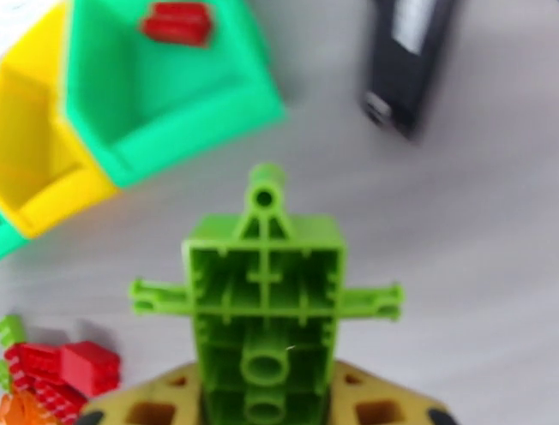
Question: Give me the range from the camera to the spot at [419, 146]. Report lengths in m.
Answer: About 0.196 meters.

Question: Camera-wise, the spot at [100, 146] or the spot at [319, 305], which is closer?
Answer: The spot at [319, 305].

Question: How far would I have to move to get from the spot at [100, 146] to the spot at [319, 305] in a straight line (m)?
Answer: About 0.184 meters.

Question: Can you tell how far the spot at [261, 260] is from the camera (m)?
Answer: About 0.067 meters.

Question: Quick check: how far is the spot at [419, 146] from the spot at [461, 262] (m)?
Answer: About 0.071 meters.

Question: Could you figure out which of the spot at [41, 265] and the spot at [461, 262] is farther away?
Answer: The spot at [41, 265].

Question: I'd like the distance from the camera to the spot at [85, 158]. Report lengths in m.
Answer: About 0.204 meters.

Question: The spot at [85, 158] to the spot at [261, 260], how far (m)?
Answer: About 0.188 meters.

